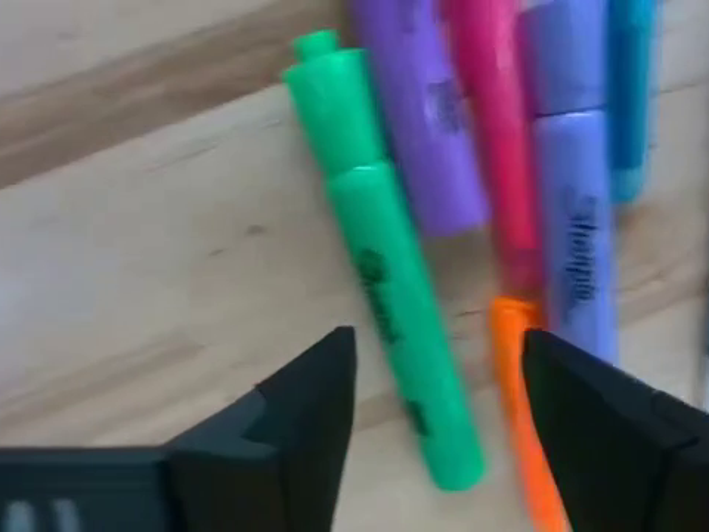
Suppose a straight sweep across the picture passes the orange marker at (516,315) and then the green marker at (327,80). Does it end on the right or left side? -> left
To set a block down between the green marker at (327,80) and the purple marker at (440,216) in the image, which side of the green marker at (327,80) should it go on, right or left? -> right
